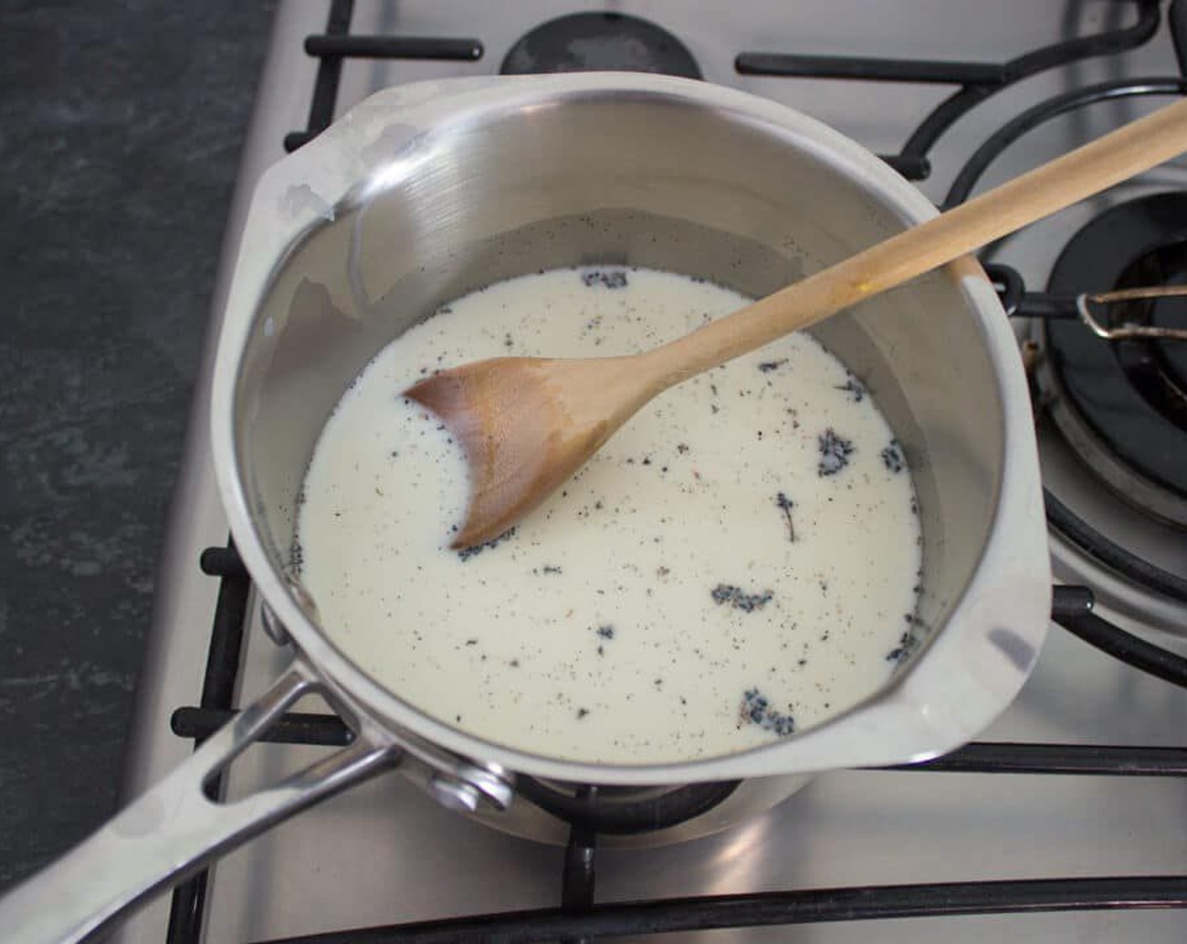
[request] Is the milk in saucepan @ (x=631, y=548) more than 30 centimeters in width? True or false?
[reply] False.
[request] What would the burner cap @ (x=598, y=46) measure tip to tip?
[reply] Around 5 centimeters.
